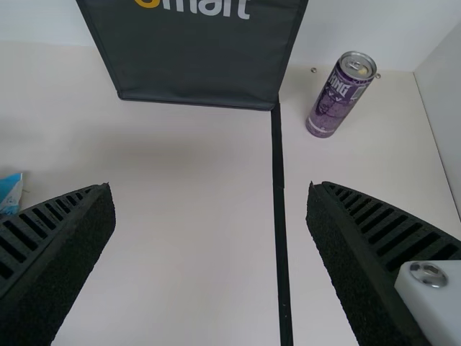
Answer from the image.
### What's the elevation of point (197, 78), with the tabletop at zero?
roughly 6 cm

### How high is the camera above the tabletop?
roughly 43 cm

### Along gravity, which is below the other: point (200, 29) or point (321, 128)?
point (321, 128)

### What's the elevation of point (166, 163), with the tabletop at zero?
roughly 0 cm

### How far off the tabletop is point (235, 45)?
roughly 13 cm

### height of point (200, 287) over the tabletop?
roughly 0 cm

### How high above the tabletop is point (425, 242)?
roughly 36 cm

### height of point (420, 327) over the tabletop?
roughly 37 cm

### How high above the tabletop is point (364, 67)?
roughly 14 cm

